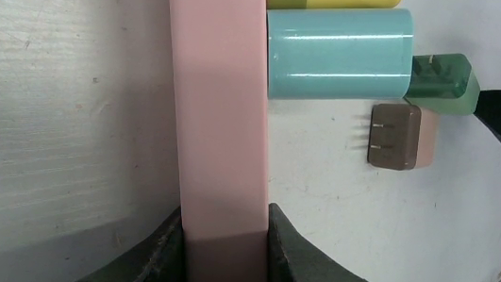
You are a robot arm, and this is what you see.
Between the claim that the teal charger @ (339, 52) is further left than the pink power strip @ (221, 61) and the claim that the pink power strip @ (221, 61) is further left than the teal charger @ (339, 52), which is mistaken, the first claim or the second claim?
the first claim
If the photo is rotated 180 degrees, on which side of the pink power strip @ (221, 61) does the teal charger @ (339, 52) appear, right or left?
left
